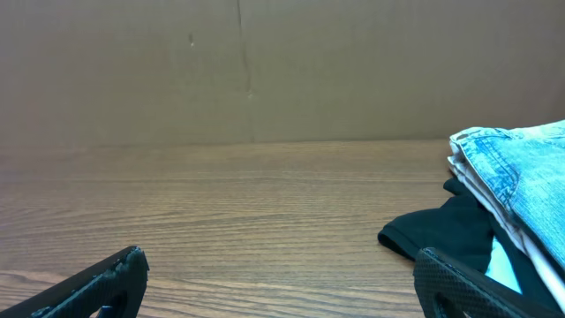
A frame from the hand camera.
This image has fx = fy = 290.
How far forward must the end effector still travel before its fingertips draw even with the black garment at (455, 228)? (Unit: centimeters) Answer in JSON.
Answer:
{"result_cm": 20.0}
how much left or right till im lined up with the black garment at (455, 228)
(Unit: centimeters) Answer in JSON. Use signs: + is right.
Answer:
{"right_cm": 20.6}
